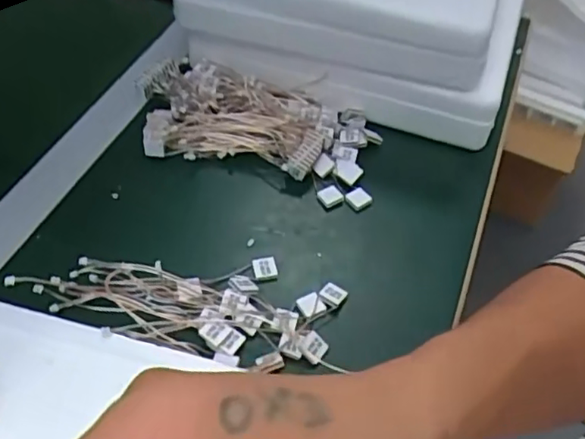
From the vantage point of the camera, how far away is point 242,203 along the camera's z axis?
1.529 ft

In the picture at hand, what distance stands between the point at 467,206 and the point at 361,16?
0.166 meters

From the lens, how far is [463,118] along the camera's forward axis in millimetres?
479

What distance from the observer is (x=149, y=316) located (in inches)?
14.79

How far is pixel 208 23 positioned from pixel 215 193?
135 millimetres

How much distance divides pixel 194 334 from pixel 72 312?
8.0 cm

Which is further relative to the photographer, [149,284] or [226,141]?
[226,141]

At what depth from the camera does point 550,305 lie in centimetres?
28.5

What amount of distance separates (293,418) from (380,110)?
1.205ft

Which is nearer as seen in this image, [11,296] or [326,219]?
[11,296]

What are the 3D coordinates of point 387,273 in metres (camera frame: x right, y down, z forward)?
(0.070, 0.040, 0.445)

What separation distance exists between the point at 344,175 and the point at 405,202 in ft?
0.169

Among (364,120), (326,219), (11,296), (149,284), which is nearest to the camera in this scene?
(11,296)

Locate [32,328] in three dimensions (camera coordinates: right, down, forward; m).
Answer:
(-0.152, 0.064, 0.355)

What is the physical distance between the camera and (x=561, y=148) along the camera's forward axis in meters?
1.146

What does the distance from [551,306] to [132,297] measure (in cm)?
24.8

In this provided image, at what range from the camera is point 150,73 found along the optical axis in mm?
511

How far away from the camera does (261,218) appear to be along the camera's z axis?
447 mm

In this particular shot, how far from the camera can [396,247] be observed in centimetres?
45.5

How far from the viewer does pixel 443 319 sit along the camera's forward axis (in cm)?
45.2

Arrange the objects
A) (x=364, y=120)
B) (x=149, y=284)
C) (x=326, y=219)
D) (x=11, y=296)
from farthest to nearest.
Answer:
(x=364, y=120) > (x=326, y=219) > (x=149, y=284) > (x=11, y=296)

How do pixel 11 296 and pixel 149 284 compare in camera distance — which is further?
pixel 149 284

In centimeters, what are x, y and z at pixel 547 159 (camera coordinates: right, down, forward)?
(45.9, -10.9, 109.0)
